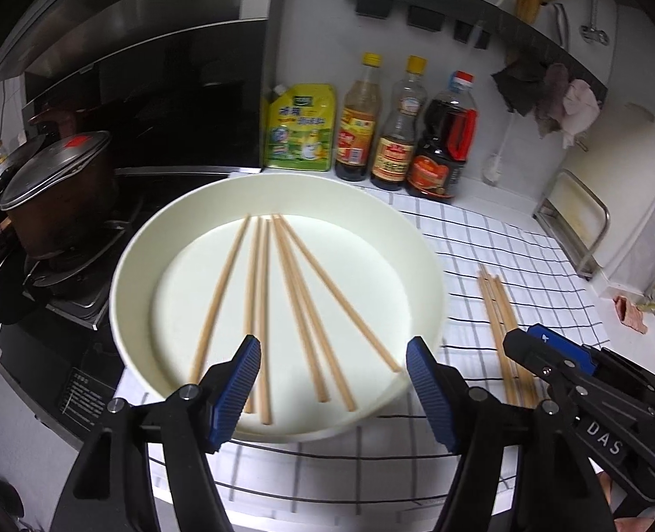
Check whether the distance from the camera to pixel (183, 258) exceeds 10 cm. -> yes
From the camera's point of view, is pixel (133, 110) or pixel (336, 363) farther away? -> pixel (133, 110)
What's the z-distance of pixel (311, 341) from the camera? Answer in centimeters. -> approx. 21.9 cm
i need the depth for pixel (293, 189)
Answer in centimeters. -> approx. 31.9 cm
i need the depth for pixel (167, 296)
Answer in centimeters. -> approx. 23.1 cm
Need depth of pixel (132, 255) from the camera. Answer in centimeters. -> approx. 19.8 cm
